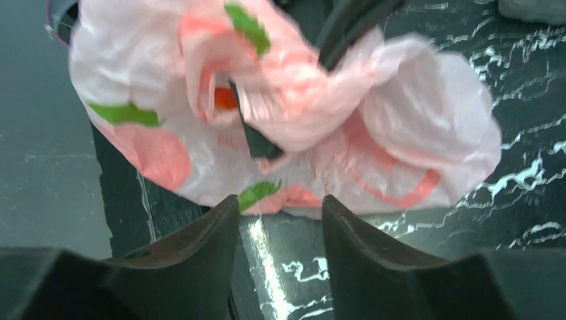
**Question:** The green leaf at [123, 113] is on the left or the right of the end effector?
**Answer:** Pretty sure it's left.

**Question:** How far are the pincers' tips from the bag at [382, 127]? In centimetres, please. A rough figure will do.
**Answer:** I estimate 8 cm.

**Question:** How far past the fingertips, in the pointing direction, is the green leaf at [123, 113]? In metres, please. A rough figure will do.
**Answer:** 0.04 m.

